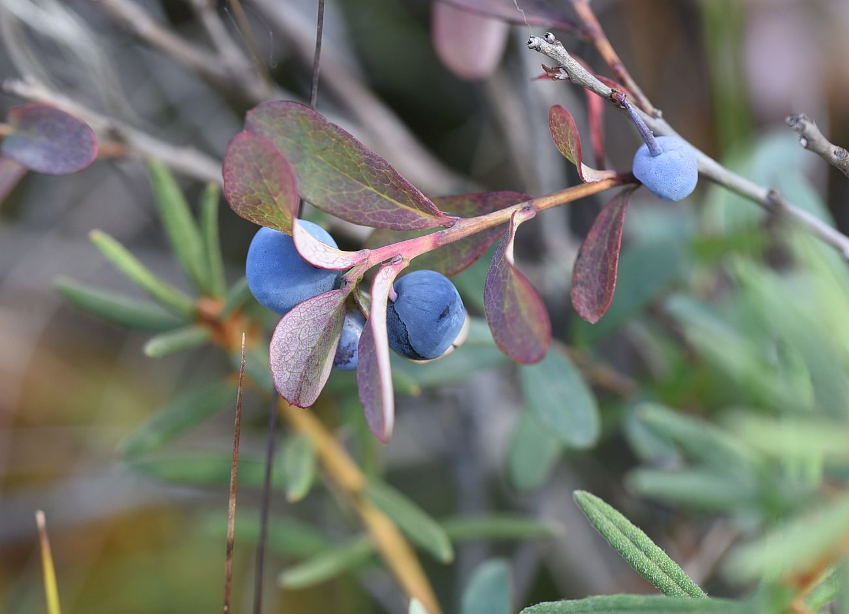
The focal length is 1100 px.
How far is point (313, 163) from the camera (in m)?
0.103
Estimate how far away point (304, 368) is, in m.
0.099
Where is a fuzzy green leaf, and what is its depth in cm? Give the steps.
Location: (636, 548)
Endpoints: (575, 492), (695, 611)
Span in the image = sqrt((695 - 575)^2 + (611 - 492)^2) = 169 px
Real span: about 1.6 cm
Depth = focal length * real span / span in the image = 1100 * 1.6 / 169 = 10.4 cm
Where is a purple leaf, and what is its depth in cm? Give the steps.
Location: (342, 170)
Endpoints: (252, 109), (449, 224)
Span in the image = sqrt((449 - 252)^2 + (224 - 109)^2) = 228 px
Real span: about 2.1 cm
Depth = focal length * real span / span in the image = 1100 * 2.1 / 228 = 10.1 cm
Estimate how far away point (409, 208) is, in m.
0.103
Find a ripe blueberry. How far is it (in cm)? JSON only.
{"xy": [286, 269], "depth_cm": 10.1}
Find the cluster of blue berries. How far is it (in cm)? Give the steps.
Location: (405, 314)
Endpoints: (247, 260), (459, 331)
Span in the image = sqrt((459 - 247)^2 + (331 - 260)^2) = 224 px
Real span: about 2.1 cm
Depth = focal length * real span / span in the image = 1100 * 2.1 / 224 = 10.3 cm
